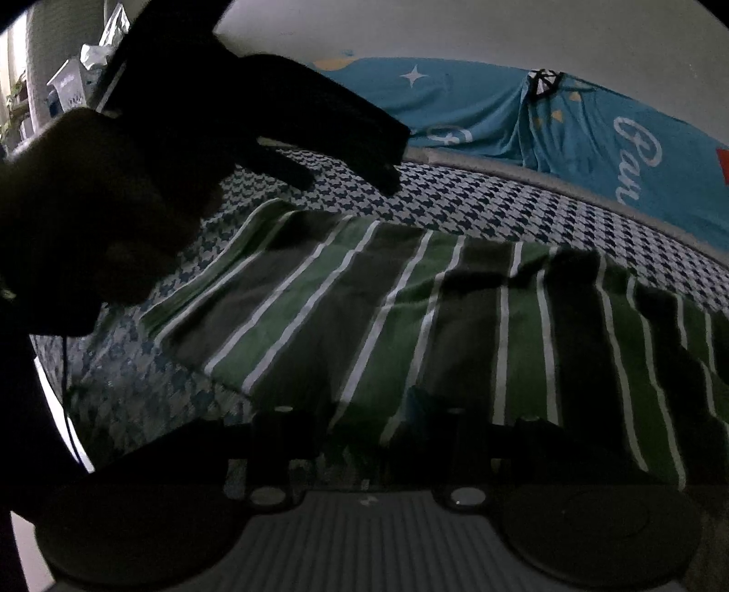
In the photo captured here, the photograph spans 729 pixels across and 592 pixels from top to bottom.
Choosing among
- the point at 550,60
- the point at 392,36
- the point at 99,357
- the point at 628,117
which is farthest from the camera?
the point at 392,36

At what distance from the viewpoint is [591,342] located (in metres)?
0.178

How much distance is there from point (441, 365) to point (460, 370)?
11mm

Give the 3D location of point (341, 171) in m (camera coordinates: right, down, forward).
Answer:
(-0.032, -0.171, 0.447)

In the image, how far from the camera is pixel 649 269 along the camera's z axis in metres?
0.255

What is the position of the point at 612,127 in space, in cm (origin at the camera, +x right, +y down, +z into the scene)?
(34.0, -24.0, 33.8)

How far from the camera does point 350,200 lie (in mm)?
369

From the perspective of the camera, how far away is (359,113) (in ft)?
0.406

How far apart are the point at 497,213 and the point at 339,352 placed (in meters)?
0.241

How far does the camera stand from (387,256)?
26.6 cm

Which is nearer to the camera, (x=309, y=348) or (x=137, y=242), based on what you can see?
(x=137, y=242)

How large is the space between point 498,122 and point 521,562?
1.658ft

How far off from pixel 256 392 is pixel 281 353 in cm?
3.0

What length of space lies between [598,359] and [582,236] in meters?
0.185

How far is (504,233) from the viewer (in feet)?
0.994

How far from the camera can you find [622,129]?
0.331 m

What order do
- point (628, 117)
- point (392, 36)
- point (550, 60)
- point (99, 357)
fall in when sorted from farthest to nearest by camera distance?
1. point (392, 36)
2. point (550, 60)
3. point (628, 117)
4. point (99, 357)

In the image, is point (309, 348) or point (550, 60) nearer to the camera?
point (309, 348)

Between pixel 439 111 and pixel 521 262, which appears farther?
pixel 439 111

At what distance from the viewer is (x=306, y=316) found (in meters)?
0.218

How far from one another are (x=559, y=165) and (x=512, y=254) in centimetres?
26.8

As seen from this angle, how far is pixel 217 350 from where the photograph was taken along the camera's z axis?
0.639 ft

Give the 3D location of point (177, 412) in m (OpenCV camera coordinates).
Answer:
(-0.106, 0.064, 0.165)
